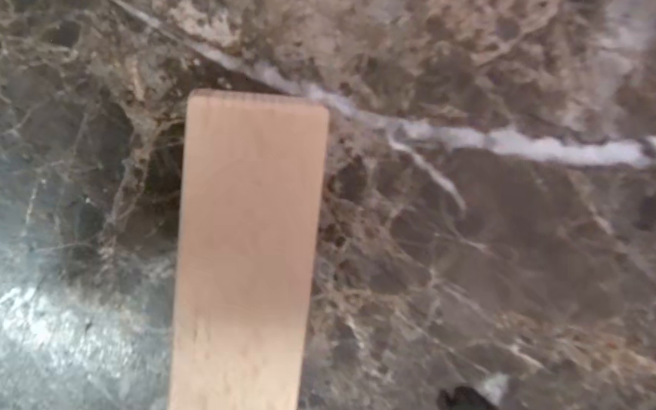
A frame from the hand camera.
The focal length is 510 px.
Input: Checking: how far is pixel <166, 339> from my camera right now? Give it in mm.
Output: Approx. 127 mm
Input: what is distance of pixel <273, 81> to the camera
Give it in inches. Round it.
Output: Approx. 5 in
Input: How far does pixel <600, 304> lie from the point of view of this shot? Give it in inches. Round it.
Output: Approx. 6 in
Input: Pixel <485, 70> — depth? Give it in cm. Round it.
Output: Approx. 13 cm
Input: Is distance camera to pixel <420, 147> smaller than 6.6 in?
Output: Yes
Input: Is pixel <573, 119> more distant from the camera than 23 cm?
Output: No
